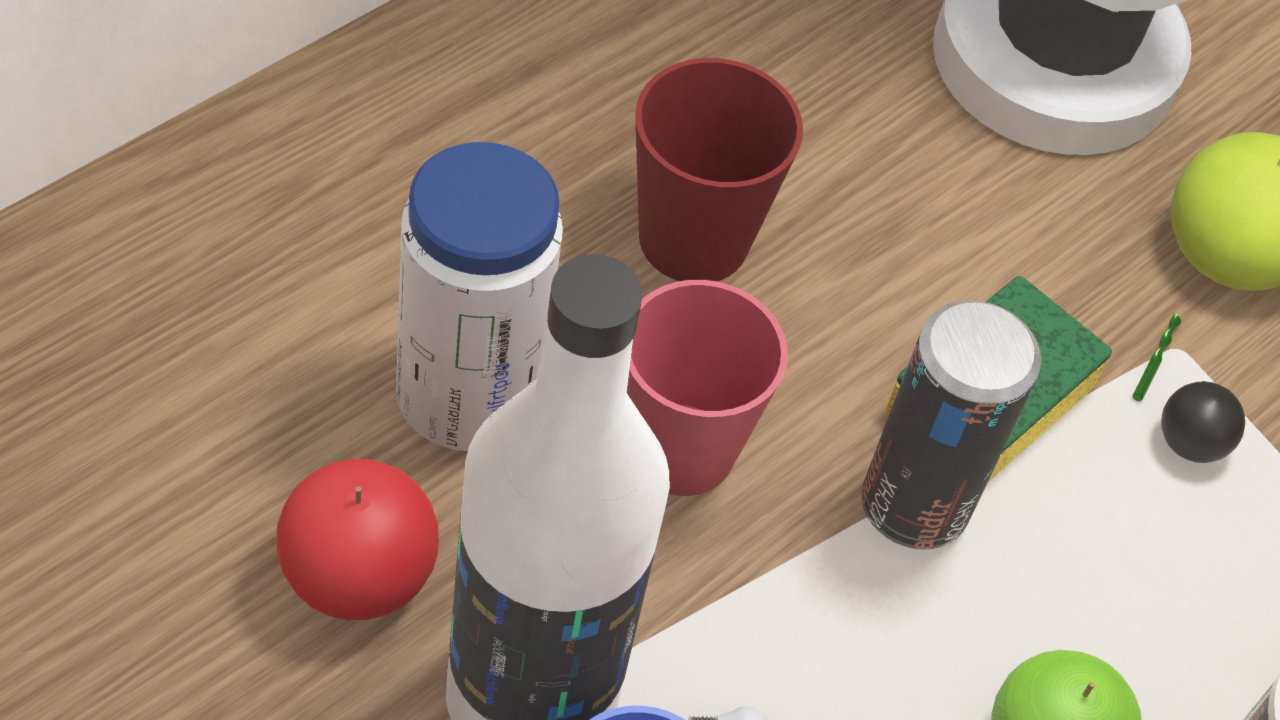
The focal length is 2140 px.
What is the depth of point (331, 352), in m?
1.03
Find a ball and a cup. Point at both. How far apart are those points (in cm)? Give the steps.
Ball: pixel (1203, 422), depth: about 102.3 cm
Cup: pixel (703, 370), depth: about 101.4 cm
Gap in the image plane: about 24.1 cm
Depth gap = 102.3 - 101.4 = 0.9 cm
Distance = sqrt(gap in the image plane^2 + depth gap^2) = sqrt(24.1^2 + 0.9^2) = 24.1 cm
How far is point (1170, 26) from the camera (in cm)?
117.3
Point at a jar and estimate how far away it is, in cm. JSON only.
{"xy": [473, 286], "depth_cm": 89.8}
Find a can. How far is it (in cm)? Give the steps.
Position in the image: (949, 423)
Edge pixels: (893, 403), (1003, 447)
Apparent span = sqrt((1003 - 893)^2 + (447 - 403)^2) = 118 px
Actual span: about 5.2 cm
Depth = focal length * actual span / apparent span = 2140 * 5.2 / 118 = 94.3 cm
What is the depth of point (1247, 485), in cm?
104.8
